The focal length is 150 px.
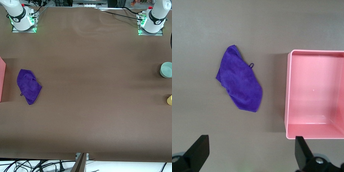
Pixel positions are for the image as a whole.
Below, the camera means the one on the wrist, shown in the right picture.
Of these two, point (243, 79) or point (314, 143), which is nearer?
point (243, 79)

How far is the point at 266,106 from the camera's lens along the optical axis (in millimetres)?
612

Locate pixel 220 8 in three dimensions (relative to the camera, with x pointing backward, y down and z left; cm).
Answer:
(-53.1, -28.1, 13.6)

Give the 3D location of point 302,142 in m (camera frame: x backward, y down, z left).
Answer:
(-0.130, 0.051, -0.040)

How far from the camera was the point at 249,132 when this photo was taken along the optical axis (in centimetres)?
63.9

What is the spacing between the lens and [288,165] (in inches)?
26.56

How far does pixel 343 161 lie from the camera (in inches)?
26.19

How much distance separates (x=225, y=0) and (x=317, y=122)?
605 millimetres

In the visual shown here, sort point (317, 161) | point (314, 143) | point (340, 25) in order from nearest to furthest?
1. point (317, 161)
2. point (340, 25)
3. point (314, 143)

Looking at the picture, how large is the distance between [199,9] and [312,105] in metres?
0.572

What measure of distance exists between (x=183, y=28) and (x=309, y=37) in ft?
1.555

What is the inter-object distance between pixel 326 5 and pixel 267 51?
0.272 m

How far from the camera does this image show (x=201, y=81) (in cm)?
59.3

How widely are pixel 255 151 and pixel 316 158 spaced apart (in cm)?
60.7

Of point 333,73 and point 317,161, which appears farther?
point 333,73

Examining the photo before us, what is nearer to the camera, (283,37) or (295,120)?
(283,37)

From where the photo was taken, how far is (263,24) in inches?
21.27

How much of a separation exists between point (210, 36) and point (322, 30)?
0.421 metres

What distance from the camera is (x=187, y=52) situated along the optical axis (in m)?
0.568

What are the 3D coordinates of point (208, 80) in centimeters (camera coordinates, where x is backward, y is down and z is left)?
(-59.2, -2.1, 19.8)

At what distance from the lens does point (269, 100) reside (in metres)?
0.606

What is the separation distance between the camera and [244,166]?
679 millimetres

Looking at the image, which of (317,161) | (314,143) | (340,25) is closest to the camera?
(317,161)
